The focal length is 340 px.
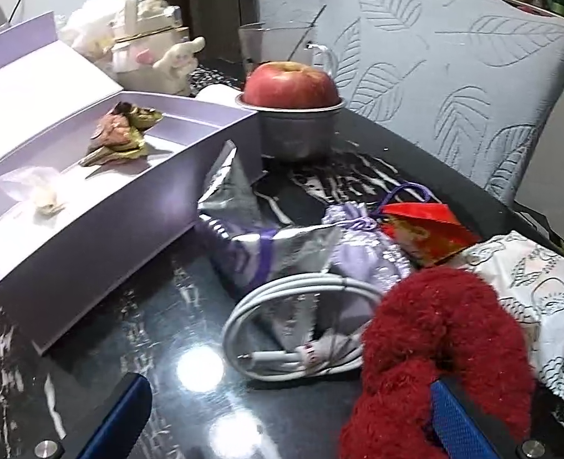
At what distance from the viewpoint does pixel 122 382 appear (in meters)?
0.092

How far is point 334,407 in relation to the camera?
0.139 m

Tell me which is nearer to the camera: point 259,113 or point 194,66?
point 259,113

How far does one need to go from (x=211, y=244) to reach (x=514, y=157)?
0.375 metres

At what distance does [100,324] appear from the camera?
17.8 cm

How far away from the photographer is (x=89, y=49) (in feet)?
1.341

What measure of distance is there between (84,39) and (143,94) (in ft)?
0.690

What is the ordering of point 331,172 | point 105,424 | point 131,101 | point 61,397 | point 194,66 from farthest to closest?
point 194,66 > point 131,101 > point 331,172 > point 61,397 > point 105,424

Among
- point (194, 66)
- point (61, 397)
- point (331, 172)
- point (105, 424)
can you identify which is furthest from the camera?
point (194, 66)

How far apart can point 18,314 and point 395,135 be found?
370 mm

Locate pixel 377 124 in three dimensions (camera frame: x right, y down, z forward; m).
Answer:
(0.109, -0.124, 0.373)

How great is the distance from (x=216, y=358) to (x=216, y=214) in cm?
7.4

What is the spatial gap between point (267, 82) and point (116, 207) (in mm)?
152

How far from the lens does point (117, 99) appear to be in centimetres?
35.7

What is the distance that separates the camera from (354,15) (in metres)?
0.485

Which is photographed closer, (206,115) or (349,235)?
(349,235)

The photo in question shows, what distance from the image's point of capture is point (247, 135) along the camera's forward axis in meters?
0.255

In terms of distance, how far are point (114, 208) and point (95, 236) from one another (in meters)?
0.019

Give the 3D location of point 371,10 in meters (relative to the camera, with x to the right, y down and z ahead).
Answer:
(0.144, -0.369, 0.467)

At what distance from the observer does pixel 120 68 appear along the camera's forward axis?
1.211 feet

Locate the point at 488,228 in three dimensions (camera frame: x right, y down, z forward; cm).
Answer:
(16.0, -0.5, 23.1)

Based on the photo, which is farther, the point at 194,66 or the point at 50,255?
the point at 194,66

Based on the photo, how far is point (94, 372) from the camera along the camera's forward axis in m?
0.154
